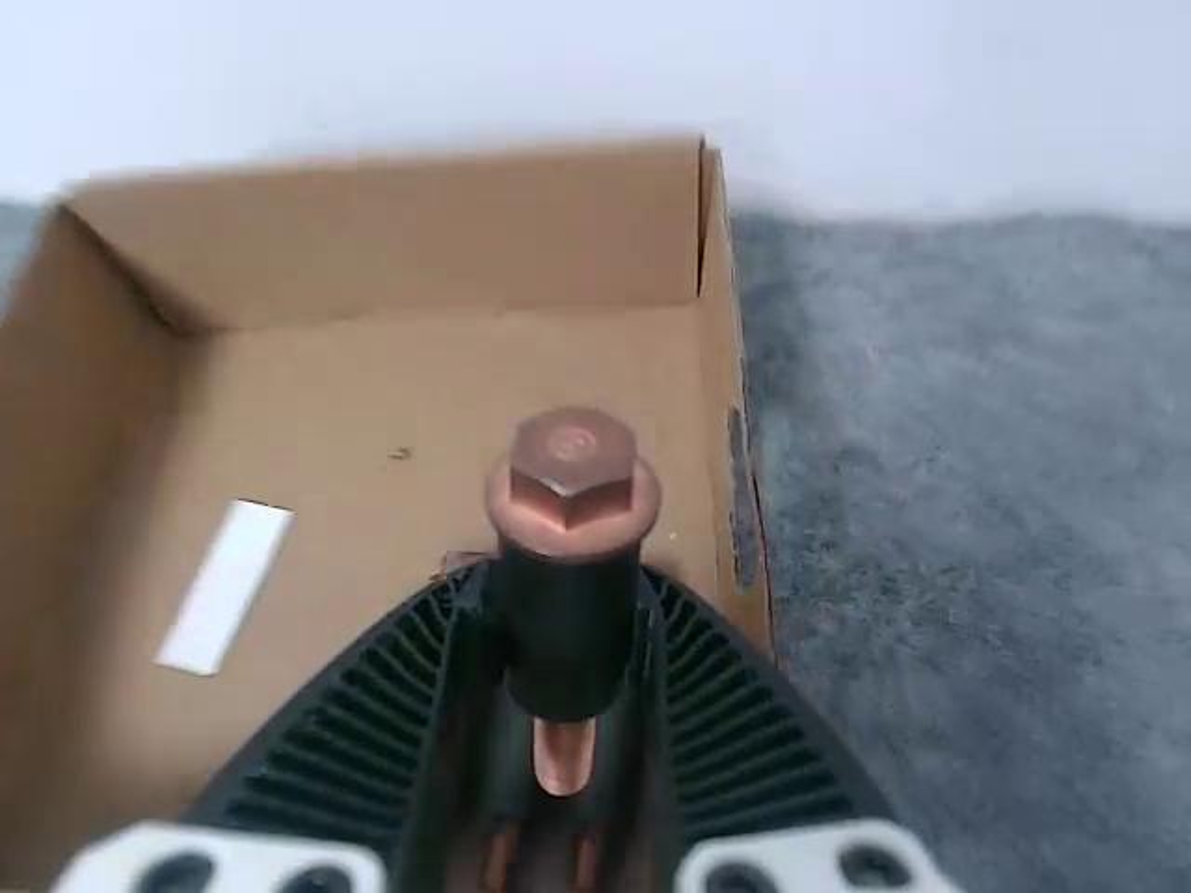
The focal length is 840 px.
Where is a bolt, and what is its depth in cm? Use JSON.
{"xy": [572, 460], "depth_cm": 10.0}
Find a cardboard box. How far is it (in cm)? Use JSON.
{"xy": [324, 343], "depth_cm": 29.1}
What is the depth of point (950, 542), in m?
0.241
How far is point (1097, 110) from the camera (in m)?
0.268
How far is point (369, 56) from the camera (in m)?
0.276
